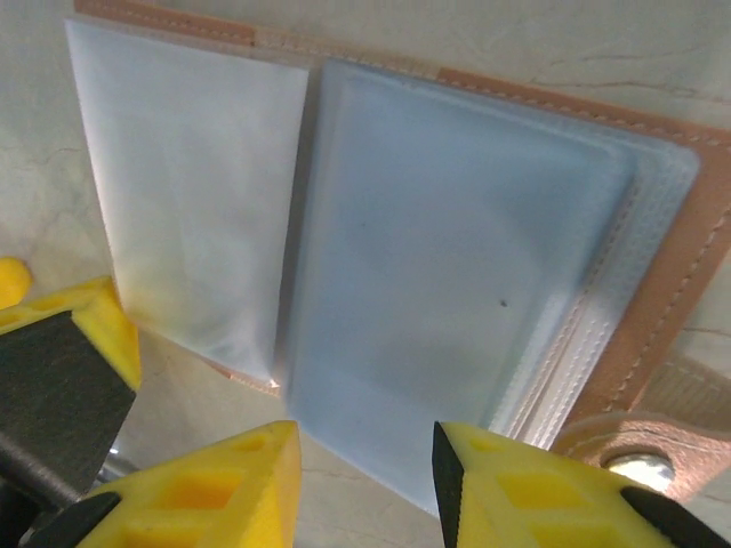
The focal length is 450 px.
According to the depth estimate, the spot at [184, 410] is 17.9 cm from the camera.
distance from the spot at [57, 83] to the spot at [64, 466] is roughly 12.0 cm
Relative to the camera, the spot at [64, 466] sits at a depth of 12.5 cm.
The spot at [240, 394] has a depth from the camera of 15.9 cm.
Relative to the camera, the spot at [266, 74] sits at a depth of 10.3 cm.
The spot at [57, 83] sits 14.6 cm from the camera.
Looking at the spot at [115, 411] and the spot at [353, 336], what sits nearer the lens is the spot at [353, 336].
